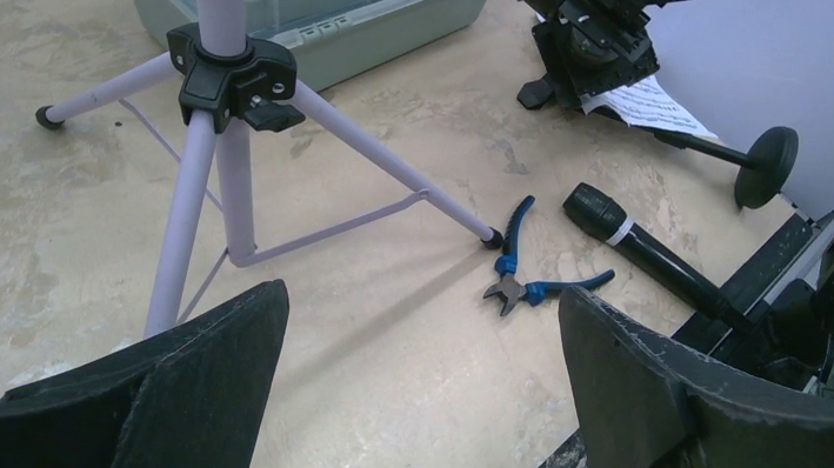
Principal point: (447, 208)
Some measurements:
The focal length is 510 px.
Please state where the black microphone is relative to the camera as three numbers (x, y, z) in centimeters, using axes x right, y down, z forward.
(15.5, 0.3, 53.1)

